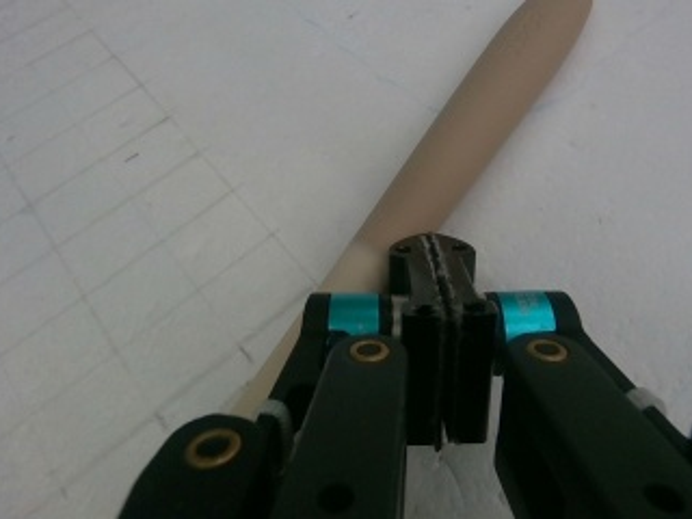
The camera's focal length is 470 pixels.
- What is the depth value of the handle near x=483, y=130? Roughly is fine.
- Around 11 cm.
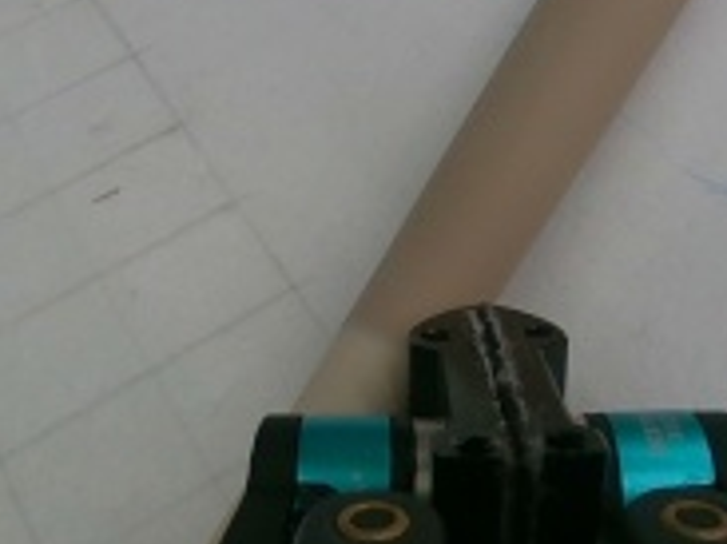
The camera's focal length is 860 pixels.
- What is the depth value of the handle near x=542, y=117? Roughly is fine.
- Around 11 cm.
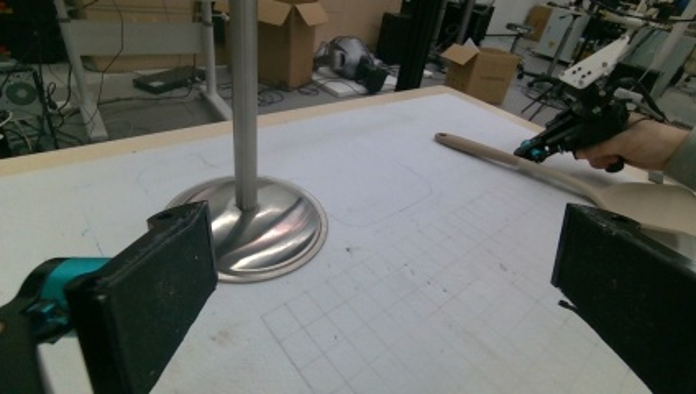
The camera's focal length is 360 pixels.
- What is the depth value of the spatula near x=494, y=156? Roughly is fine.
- Around 52 cm.
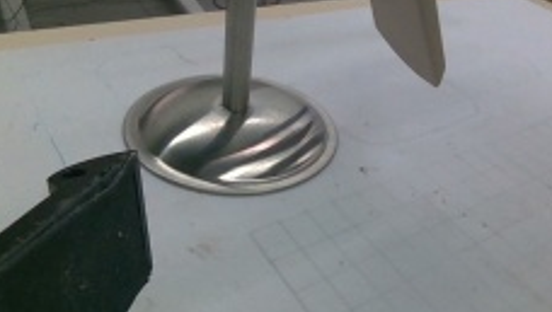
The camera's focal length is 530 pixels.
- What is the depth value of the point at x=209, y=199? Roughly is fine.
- Around 32 cm.
